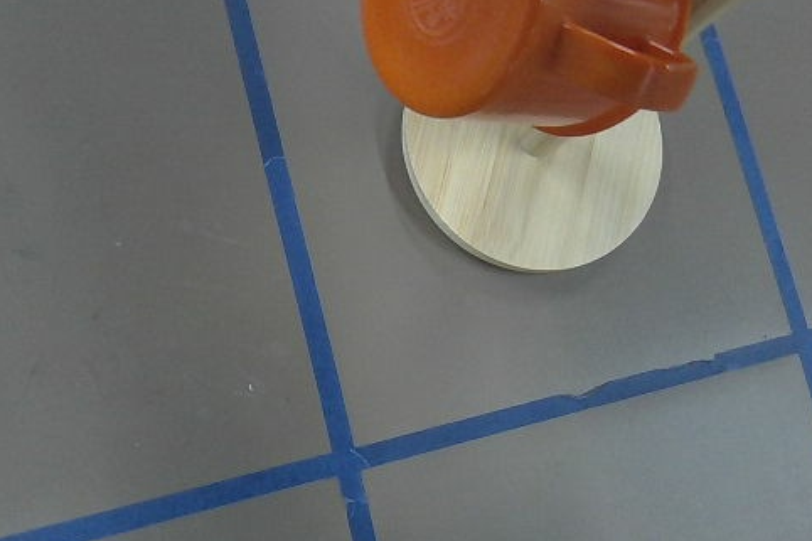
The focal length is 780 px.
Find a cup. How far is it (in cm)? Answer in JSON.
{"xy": [528, 17], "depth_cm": 19.2}
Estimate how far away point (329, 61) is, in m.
0.357
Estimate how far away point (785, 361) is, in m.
0.388
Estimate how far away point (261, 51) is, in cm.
35.1
